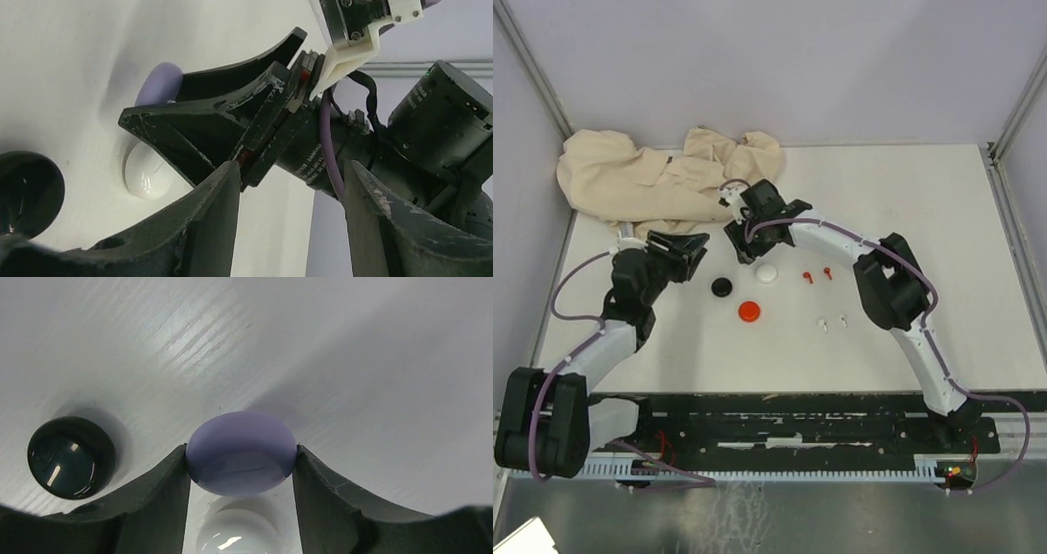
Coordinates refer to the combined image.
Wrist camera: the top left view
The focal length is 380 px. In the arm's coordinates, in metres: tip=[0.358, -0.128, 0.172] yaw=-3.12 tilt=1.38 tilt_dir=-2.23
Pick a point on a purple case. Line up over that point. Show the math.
Purple case: at (161, 82)
Spot straight below the gripper: (21, 158)
Error right in the picture ≈ 0.084 m
Error up in the picture ≈ 0.045 m
Picture right, in the arm's axes = (cos(yaw), sin(yaw)) = (cos(-3.12), sin(-3.12)) = (-1.000, -0.022)
Picture up, in the arm's axes = (-sin(yaw), cos(yaw)) = (0.022, -1.000)
Move = error right × picture right + error up × picture up = 0.084 × (-1.000, -0.022) + 0.045 × (0.022, -1.000) = (-0.083, -0.047) m
Goal = tip + move = (0.358, -0.128) + (-0.083, -0.047) = (0.275, -0.175) m
Distance to move = √((-0.083)² + (-0.047)²) = 0.095 m
Lined up already (within 0.02 m)? 0.095 ≥ 0.02, so no
